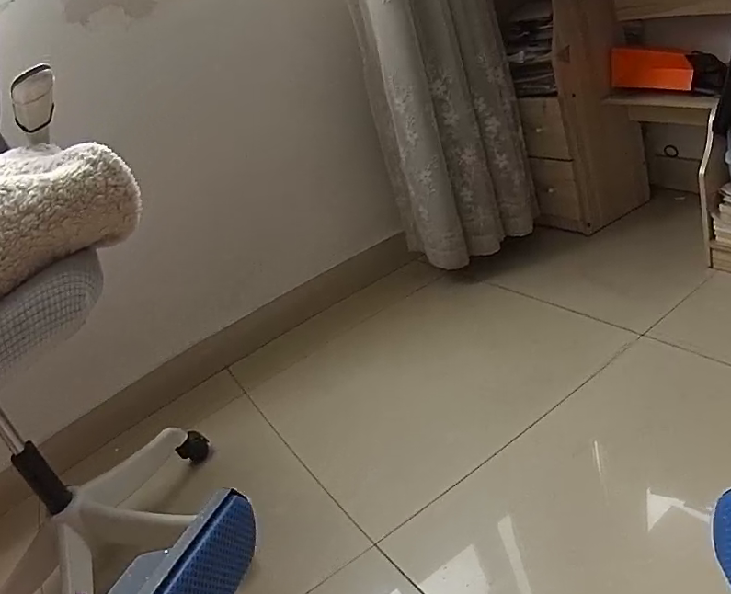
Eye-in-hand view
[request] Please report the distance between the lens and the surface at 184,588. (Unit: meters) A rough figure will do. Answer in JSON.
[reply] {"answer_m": 0.08}
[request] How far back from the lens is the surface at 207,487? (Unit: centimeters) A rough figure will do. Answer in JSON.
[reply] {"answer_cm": 98}
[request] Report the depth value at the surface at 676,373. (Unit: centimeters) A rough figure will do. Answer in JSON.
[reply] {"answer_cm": 82}
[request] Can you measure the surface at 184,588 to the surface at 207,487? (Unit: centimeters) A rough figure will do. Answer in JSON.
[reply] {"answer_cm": 98}
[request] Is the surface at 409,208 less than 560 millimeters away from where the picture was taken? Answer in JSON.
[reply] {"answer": false}
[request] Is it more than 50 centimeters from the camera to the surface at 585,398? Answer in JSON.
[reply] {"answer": true}
